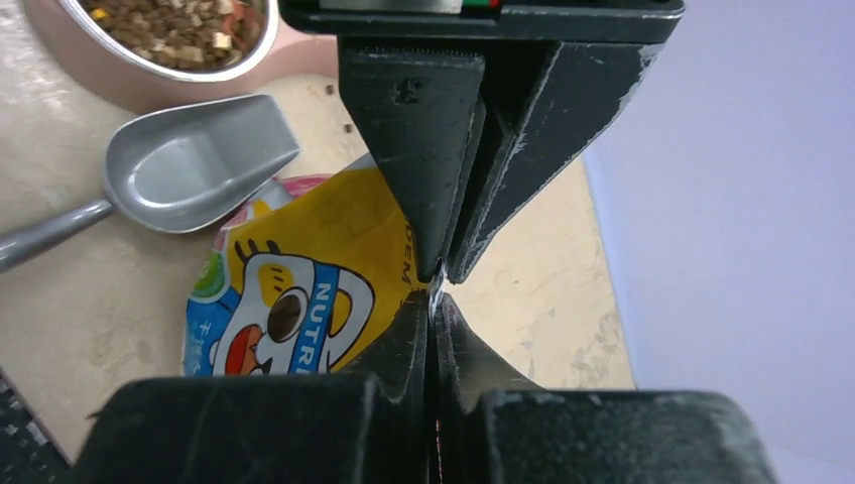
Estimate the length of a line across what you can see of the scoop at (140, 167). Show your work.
Actual span ≈ 7.3 cm
Endpoints: (131, 122), (154, 229)
Span in the image = √((154 - 131)² + (229 - 122)²) = 109 px
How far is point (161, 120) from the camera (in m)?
0.299
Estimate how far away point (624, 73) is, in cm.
7.3
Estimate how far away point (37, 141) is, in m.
0.278
